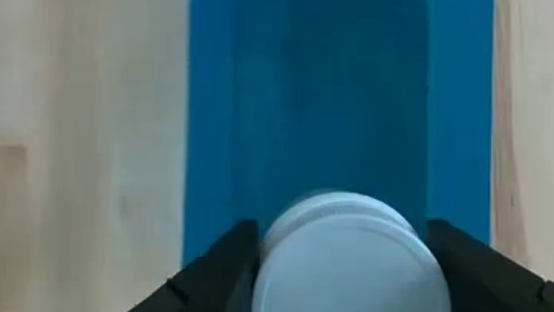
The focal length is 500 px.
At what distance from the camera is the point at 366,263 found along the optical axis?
8.4cm

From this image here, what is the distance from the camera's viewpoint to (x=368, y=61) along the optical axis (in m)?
0.269

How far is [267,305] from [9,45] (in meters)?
0.255

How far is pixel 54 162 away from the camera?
276 mm

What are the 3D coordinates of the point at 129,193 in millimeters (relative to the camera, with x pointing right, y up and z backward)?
(-79, -20, -274)

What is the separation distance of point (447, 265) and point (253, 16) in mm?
214

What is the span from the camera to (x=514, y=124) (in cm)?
26.5

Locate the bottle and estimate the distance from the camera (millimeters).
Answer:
[351,302], 85 millimeters

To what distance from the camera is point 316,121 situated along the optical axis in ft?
0.885

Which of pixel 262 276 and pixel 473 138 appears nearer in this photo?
pixel 262 276

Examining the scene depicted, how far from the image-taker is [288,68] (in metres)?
0.271

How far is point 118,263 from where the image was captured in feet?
0.898

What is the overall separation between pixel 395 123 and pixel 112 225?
0.163 metres

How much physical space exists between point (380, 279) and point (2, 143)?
25.7 cm

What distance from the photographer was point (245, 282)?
0.083 meters

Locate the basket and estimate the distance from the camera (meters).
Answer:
(338, 72), 0.270 meters

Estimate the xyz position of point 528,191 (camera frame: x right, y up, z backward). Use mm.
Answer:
(138, -20, -264)

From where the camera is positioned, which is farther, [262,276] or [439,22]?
[439,22]
